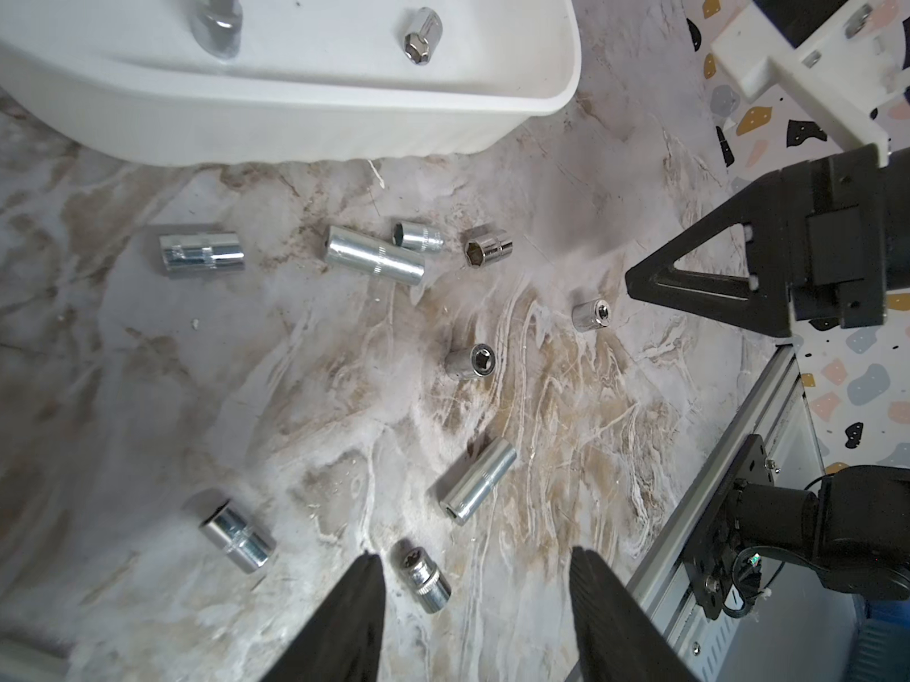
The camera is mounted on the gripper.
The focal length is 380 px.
Query: Is the short socket at (421, 571) still farther away than 7 centimetres along the line the tool tip is pointing? (yes/no)
Result: no
Query: Does the short socket at (421, 571) lie left or right of the jaws? Answer in a sentence.
Result: In the photo, the short socket at (421, 571) is found to the left of the gripper.
Query: how much left or right till im lined up with the long socket at (373, 256)
Answer in a sentence.
Result: Compared with the fingertips, the long socket at (373, 256) sits off to the side by 5.0 centimetres left.
Query: How far must I push the gripper forward so the fingertips line up with the long socket at (373, 256)? Answer in a sentence.
Result: Along the gripper's pointing direction, the long socket at (373, 256) lies ahead of the fingertips by 11.8 centimetres.
